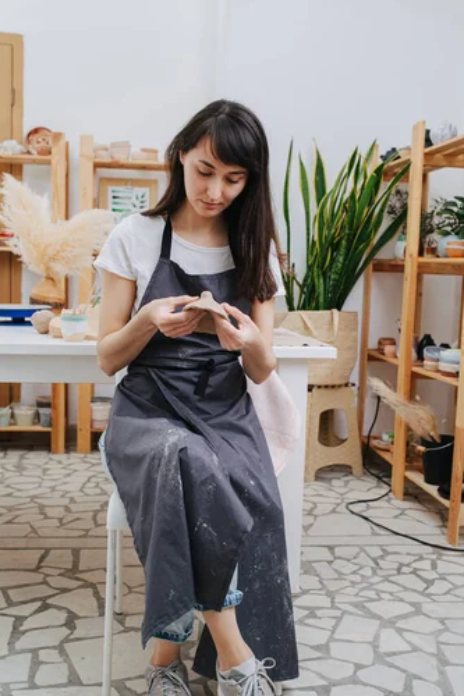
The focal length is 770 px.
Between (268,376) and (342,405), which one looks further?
(342,405)

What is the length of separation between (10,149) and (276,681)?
3161 millimetres

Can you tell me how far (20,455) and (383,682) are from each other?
106 inches

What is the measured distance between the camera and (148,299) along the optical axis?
1.87 m

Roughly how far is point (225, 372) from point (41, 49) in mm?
3132

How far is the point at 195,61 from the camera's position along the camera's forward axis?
4385 millimetres

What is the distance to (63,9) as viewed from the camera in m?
4.28

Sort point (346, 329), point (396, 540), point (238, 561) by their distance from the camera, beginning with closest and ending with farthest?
point (238, 561), point (396, 540), point (346, 329)

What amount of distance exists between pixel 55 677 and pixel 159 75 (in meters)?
3.42

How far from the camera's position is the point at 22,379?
218 centimetres

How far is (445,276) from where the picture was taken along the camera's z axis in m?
4.26

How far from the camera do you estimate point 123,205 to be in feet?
14.4

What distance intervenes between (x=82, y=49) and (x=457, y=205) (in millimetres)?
2267

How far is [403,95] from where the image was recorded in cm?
415

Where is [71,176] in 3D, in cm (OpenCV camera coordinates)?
(-91, -97, 436)

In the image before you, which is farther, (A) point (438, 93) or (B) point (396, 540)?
(A) point (438, 93)

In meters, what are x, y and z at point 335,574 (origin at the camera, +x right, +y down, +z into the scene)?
(0.36, 0.78, 2.63)

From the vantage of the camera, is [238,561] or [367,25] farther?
[367,25]

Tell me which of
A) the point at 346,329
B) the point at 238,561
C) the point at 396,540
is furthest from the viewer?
the point at 346,329

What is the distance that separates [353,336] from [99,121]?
74.4 inches

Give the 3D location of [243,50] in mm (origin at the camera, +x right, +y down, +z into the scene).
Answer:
(59, -1564, 4079)

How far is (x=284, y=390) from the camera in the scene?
6.78 feet

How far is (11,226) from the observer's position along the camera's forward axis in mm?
2403
